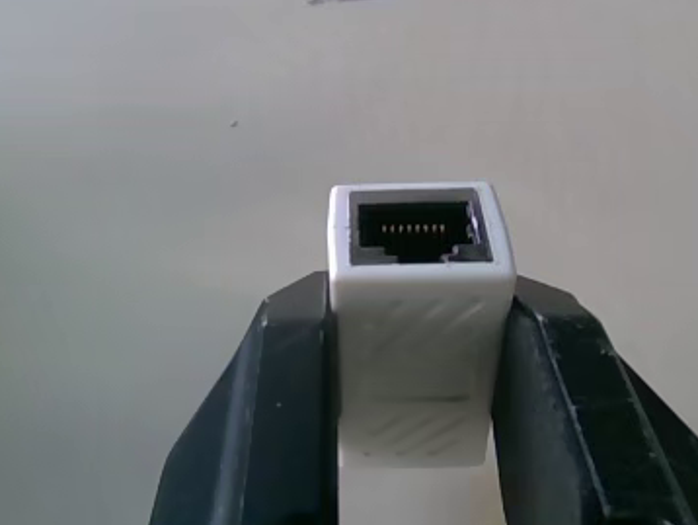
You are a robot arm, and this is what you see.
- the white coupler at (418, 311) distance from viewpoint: 84 millimetres
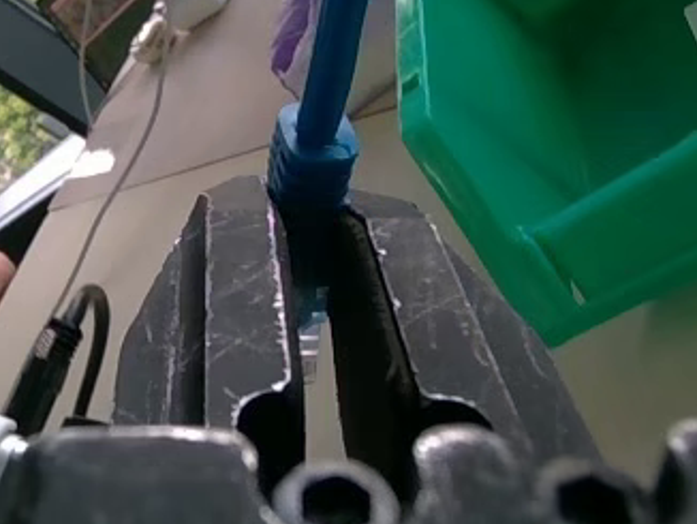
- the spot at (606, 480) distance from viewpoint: 62 millimetres
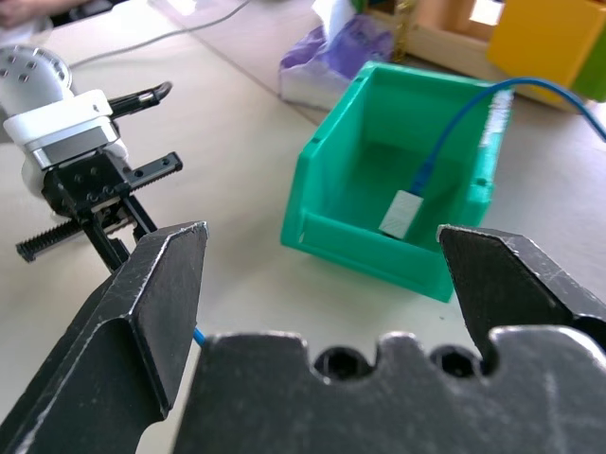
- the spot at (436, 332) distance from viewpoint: 236 millimetres
